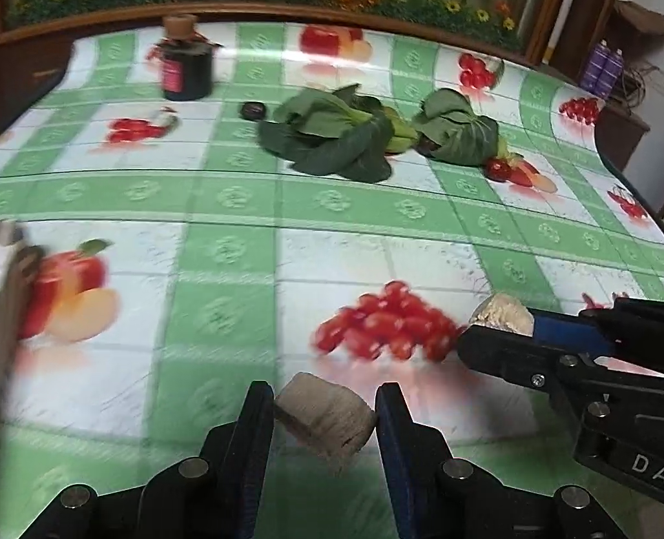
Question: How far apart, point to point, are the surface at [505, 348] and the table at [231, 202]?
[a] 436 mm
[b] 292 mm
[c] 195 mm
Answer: c

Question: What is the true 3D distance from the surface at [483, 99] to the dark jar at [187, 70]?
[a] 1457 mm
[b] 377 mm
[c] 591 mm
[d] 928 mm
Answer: b

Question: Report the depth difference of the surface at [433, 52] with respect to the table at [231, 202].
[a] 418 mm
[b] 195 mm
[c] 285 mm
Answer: b

